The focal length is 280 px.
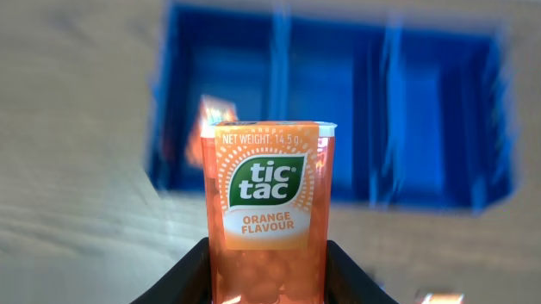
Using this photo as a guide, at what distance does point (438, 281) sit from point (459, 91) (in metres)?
0.196

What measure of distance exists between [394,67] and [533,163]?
0.227 metres

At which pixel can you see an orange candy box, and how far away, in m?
(270, 191), 0.080 m

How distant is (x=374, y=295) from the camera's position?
65mm

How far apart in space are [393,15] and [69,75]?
0.366m

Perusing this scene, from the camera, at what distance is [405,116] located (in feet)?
1.007

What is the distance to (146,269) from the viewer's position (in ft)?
0.865

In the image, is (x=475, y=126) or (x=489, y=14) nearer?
(x=475, y=126)

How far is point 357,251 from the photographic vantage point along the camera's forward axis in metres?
0.287

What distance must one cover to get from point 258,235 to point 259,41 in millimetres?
233

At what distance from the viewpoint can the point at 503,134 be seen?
0.239 m

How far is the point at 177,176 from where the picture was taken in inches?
10.20

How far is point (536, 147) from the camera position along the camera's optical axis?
325 mm

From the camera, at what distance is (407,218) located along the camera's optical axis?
298 millimetres

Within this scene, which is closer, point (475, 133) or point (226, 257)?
point (226, 257)

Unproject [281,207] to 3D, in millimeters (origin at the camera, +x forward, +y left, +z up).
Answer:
(81, -3, -16)

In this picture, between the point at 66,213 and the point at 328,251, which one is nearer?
the point at 328,251

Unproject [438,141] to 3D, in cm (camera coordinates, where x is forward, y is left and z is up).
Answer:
(30.4, -18.1, 1.1)
